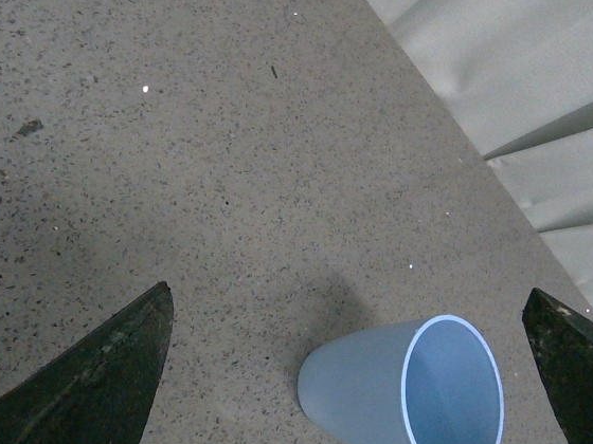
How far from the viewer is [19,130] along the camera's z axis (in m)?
0.22

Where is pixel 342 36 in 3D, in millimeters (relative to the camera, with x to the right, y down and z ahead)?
(45, -179, 406)

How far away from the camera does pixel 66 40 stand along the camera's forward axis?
251mm

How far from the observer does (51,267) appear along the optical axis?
0.21 metres

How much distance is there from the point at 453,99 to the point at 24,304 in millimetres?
441

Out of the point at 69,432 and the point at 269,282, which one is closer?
the point at 69,432

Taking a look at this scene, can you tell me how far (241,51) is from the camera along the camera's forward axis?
32.8 cm

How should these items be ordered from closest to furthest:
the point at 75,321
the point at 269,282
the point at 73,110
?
the point at 75,321
the point at 73,110
the point at 269,282

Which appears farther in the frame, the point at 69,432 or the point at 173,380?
the point at 173,380

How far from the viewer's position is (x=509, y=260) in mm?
470

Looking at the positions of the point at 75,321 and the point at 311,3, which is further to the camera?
the point at 311,3

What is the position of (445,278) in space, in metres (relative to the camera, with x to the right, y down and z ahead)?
(0.140, 0.053, 0.392)

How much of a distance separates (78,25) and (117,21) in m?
0.03

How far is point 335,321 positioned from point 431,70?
312mm

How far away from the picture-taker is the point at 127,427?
0.08m

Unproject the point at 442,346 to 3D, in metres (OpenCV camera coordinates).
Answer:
(0.084, 0.072, 0.242)

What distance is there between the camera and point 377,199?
1.205ft

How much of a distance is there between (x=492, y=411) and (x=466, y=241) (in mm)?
233

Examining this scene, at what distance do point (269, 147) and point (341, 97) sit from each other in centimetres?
10.5

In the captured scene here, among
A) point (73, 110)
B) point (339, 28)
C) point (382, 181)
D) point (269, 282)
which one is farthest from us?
point (339, 28)

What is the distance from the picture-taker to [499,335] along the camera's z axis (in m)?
0.42

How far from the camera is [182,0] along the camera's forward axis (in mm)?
309
